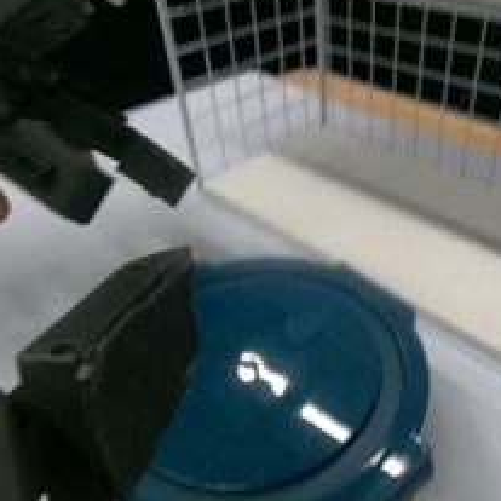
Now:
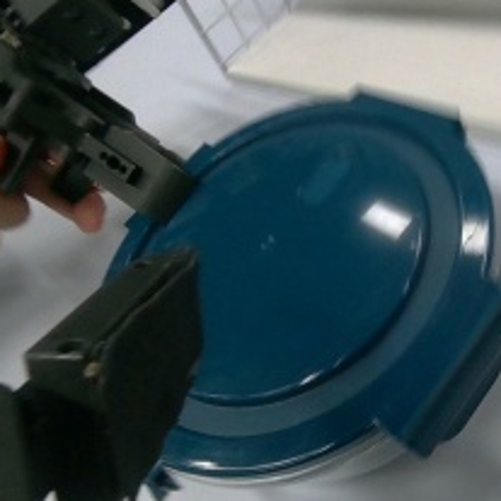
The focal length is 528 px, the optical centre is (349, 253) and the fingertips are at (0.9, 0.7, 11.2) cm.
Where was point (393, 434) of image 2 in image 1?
out of view
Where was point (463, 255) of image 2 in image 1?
[401, 418]
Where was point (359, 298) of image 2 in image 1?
[315, 433]
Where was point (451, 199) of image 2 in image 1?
[398, 370]
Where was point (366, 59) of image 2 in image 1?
[326, 216]
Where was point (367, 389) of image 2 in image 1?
out of view
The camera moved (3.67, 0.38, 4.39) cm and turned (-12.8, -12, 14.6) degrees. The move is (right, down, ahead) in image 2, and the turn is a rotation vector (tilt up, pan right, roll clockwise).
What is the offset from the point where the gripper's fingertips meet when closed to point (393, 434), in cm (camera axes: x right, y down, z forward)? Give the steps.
Same point in image 1: out of view, so can't triangulate
Depth ≈ 12.7 cm
Right of the camera = (x - centre x) × depth / focal length = (393 - 349) × 12.7 / 528 = 1.1 cm
Down from the camera = (y - centre y) × depth / focal length = (434 - 253) × 12.7 / 528 = 4.4 cm
Offset = (right, down, depth) - fingertips = (1.1, 4.4, 12.7) - (0.9, 0.7, 11.2) = (0.2, 3.7, 1.5) cm
Between the fingers? no
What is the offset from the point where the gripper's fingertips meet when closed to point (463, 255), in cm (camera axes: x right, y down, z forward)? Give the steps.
Same point in image 1: (401, 418)
Lens distortion: small
Without the rotation = (401, 418) rotated by (12.8, 12, -14.6) degrees = (538, 268)
Disparity in x = 538 - 463 = 75 px
Pixels from centre = 538 - 349 = 189 px
Depth = (focal length × move right - pixels from centre × move ahead) / disparity = (528 × 3.67 - 189 × 4.39) / 75 = (1937.76 - 829.71) / 75 = 1108.05 / 75 = 14.8 cm
Right of the camera = (x - centre x) × depth / focal length = (463 - 349) × 14.8 / 528 = 3.2 cm
Down from the camera = (y - centre y) × depth / focal length = (255 - 253) × 14.8 / 528 = 0.1 cm
Offset = (right, down, depth) - fingertips = (3.2, 0.1, 14.8) - (0.9, 0.7, 11.2) = (2.3, -0.6, 3.6) cm
Between the fingers? no
